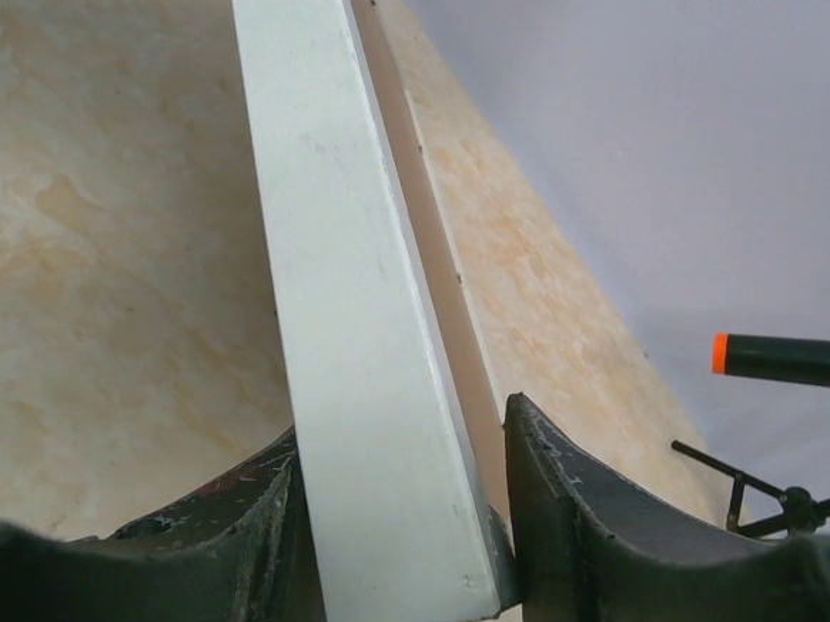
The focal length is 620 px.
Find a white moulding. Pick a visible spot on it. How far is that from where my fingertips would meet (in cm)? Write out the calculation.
Where the fingertips would meet: at (428, 412), depth ≈ 14.9 cm
White moulding: at (408, 539), depth ≈ 10.7 cm
Ahead = object depth − fingertip depth = 10.7 − 14.9 = -4.2 cm
Right of the fingertips ≈ -0.2 cm
Down from the fingertips ≈ 1.6 cm
Straight-line distance = √(ahead² + right² + down²) = √((-4.2)² + (-0.2)² + 1.6²) = 4.5 cm
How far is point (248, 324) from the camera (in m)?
0.366
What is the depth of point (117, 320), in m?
0.319
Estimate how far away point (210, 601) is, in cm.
6.1
